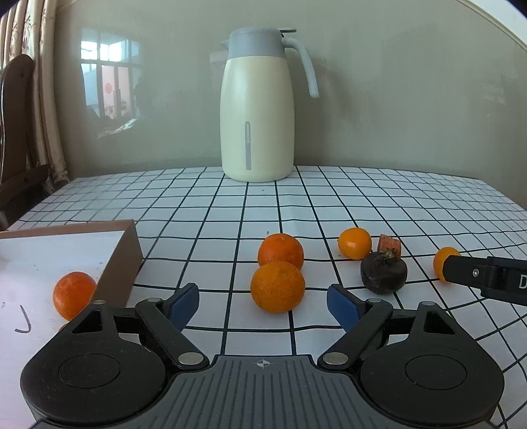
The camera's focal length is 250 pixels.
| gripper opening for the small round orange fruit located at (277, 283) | 1.5 in |
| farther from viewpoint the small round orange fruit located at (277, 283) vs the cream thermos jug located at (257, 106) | The cream thermos jug |
